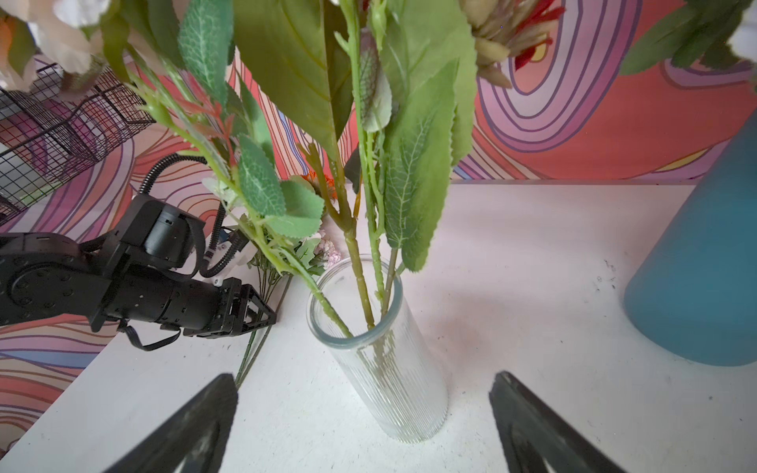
Question: wondering how long the leaf at pixel (258, 181) is
Answer: 3.5 centimeters

